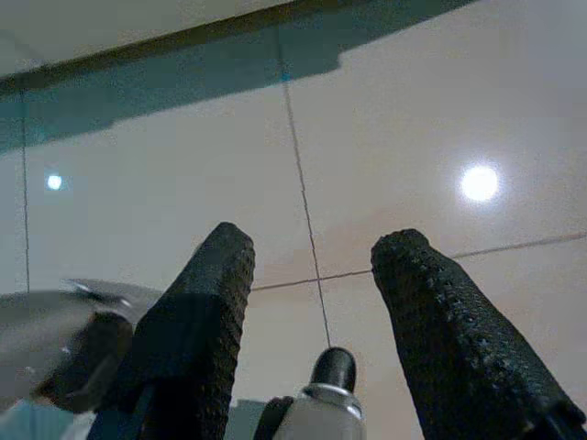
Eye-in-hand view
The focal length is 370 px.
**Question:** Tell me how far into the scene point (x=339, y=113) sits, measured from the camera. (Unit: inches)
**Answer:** 27 inches

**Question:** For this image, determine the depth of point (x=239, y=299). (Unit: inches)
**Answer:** 3 inches

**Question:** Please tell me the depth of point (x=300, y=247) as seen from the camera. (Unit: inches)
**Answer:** 26 inches

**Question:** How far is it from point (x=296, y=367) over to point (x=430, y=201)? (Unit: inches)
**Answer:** 14 inches

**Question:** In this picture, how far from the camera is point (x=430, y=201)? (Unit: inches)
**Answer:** 25 inches

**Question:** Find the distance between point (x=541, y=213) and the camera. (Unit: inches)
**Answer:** 23 inches

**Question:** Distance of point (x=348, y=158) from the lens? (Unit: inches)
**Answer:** 26 inches

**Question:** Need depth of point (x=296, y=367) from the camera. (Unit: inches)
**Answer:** 25 inches

